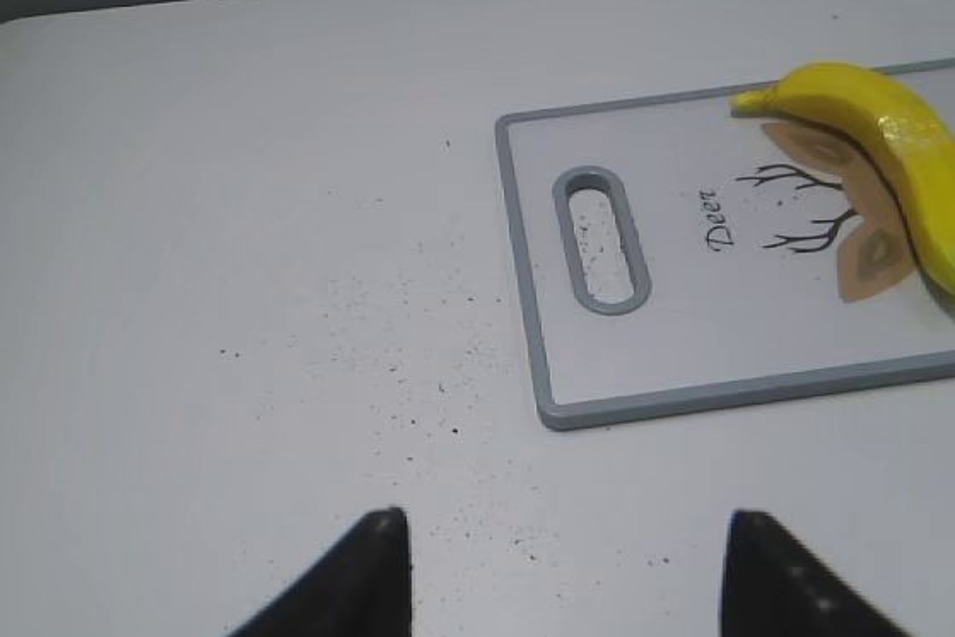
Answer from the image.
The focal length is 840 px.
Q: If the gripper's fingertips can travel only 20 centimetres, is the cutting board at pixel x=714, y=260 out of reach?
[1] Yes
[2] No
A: [1]
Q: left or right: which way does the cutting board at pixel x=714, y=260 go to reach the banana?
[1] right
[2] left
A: [1]
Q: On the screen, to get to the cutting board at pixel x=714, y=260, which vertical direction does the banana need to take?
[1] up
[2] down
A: [2]
